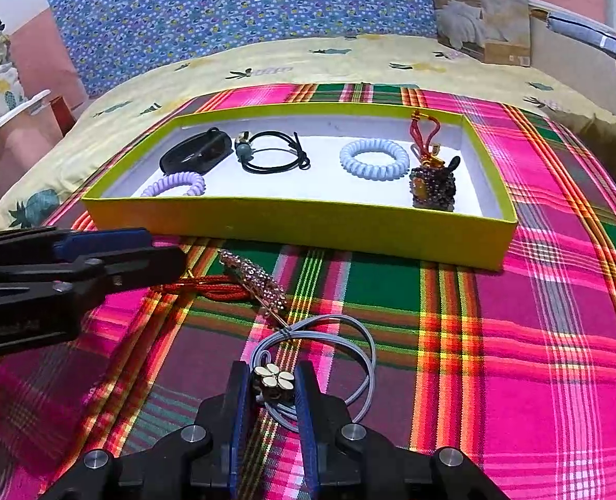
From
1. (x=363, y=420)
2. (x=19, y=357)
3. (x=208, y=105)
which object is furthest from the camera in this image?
(x=208, y=105)

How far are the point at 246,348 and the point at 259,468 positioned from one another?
54 mm

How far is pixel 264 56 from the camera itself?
1.045m

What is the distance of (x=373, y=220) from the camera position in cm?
15.0

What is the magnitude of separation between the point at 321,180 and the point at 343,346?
0.415ft

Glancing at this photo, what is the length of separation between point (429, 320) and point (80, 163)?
678 millimetres

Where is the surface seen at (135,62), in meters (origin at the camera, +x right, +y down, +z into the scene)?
(-0.739, -0.897, 1.124)

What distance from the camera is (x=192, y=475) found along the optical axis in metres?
0.057

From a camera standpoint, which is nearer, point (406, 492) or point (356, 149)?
point (406, 492)

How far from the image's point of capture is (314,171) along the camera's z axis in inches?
9.10

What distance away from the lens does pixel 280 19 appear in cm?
115.0

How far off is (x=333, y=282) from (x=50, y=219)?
28.8cm

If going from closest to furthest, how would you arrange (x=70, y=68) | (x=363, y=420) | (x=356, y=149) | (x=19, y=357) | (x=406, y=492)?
(x=406, y=492) → (x=363, y=420) → (x=19, y=357) → (x=356, y=149) → (x=70, y=68)

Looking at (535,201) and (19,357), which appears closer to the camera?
(19,357)

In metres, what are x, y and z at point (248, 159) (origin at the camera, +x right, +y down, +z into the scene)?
(-0.048, -0.076, 0.255)

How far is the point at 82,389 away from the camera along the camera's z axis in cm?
11.8

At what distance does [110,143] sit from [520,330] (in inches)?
28.75

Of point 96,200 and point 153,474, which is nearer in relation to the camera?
point 153,474

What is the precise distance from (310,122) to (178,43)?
1306mm

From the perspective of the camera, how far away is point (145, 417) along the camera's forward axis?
0.358 ft

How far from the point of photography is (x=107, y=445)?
98 mm

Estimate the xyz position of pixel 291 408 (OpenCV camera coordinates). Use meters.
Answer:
(-0.005, 0.061, 0.112)

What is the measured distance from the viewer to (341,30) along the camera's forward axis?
1.225 metres
